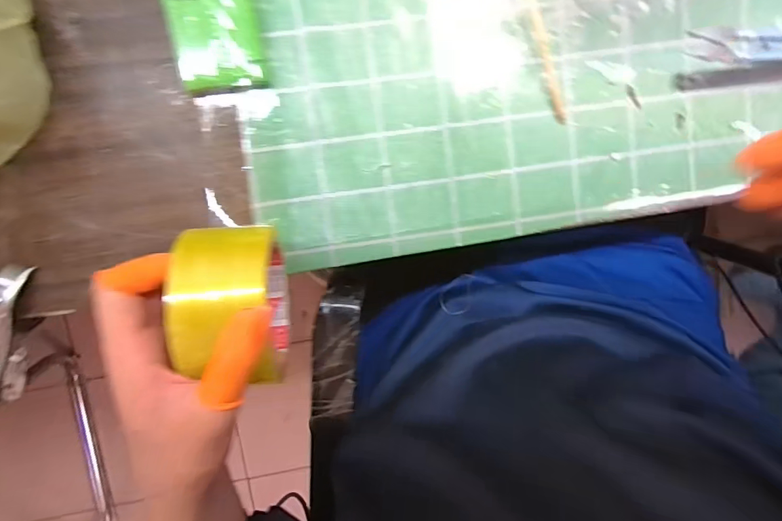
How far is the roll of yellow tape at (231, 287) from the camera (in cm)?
27.5
